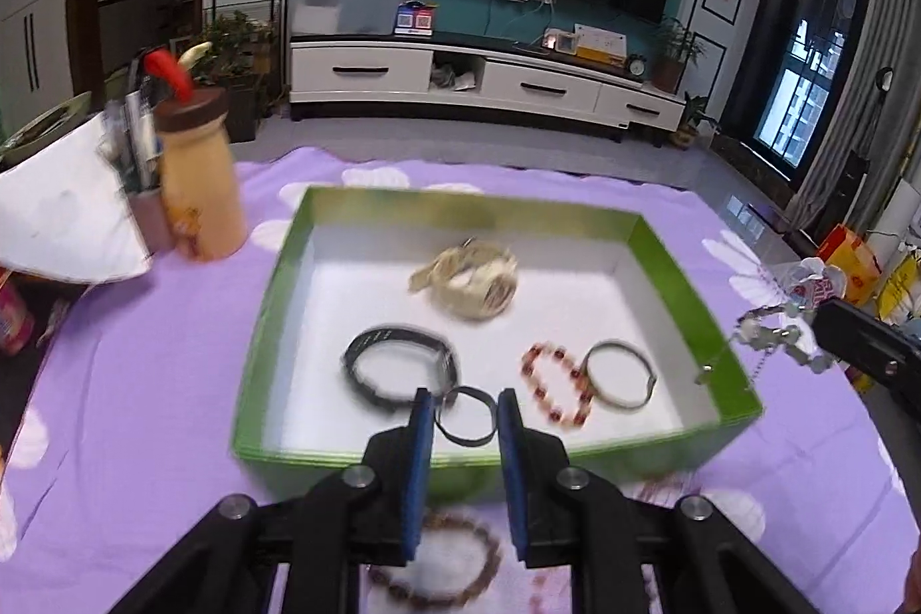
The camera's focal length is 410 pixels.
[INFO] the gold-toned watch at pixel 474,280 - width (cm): 6.7
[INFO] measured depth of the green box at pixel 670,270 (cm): 28.5
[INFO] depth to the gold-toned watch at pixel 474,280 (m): 0.285
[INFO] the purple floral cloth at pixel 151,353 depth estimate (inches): 9.0
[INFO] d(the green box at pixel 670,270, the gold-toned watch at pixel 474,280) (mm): 152
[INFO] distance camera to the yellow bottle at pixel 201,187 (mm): 266
